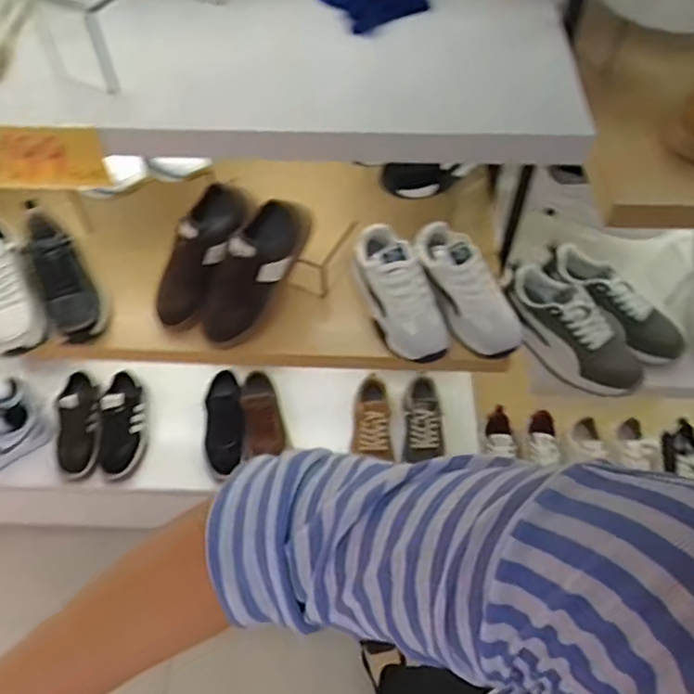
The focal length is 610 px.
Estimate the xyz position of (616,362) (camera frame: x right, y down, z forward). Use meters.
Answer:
(0.454, 0.026, 1.024)

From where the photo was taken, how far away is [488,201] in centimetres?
107.9

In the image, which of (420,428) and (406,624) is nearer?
(406,624)

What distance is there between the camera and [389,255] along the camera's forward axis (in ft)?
3.160

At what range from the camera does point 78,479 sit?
1.344m

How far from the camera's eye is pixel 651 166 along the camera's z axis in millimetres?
856

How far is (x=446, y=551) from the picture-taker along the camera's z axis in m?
0.257

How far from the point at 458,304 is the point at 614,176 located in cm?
31.7

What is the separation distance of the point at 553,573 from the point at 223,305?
821 millimetres

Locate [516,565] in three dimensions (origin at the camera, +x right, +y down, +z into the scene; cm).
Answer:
(6.3, 8.1, 22.6)

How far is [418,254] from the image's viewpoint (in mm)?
1023

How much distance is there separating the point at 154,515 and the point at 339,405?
57.2cm

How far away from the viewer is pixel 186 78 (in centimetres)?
87.5

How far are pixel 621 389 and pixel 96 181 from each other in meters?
0.826

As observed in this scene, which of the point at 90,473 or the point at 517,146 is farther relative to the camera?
the point at 90,473

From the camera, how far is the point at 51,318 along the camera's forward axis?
1004mm

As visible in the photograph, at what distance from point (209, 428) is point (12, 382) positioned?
1.563 feet

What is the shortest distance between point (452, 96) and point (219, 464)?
0.877 meters

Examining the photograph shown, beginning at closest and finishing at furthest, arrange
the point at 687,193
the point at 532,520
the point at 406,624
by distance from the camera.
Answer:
the point at 532,520, the point at 406,624, the point at 687,193

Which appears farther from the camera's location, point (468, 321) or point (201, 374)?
point (201, 374)

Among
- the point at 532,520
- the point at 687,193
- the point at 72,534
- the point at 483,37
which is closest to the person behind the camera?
the point at 532,520

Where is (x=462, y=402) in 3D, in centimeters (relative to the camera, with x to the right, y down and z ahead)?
(26.8, 12.8, 140.7)

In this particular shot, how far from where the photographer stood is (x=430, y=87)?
106.2cm
